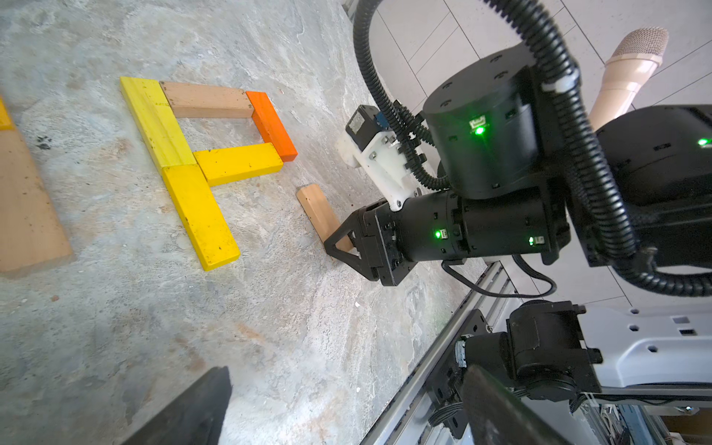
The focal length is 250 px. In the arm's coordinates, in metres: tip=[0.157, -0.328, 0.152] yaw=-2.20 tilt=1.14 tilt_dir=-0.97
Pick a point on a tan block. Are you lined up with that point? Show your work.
Tan block: pixel (318, 210)
Where the gripper would land if lowered vertically: (236, 388)
Error right in the picture ≈ 0.051 m
Error up in the picture ≈ 0.172 m
Picture right, in the arm's axes = (cos(yaw), sin(yaw)) = (cos(-2.20), sin(-2.20)) = (-0.589, -0.808)
Picture up, in the arm's axes = (-sin(yaw), cos(yaw)) = (0.808, -0.589)
Move = error right * picture right + error up * picture up = 0.051 * (-0.589, -0.808) + 0.172 * (0.808, -0.589) = (0.109, -0.143) m
Goal = tip + move = (0.157, -0.328) + (0.109, -0.143) = (0.266, -0.471) m
Distance to move = sqrt(0.109^2 + (-0.143)^2) = 0.180 m
Lined up (within 0.02 m)? 0.180 >= 0.02, so no
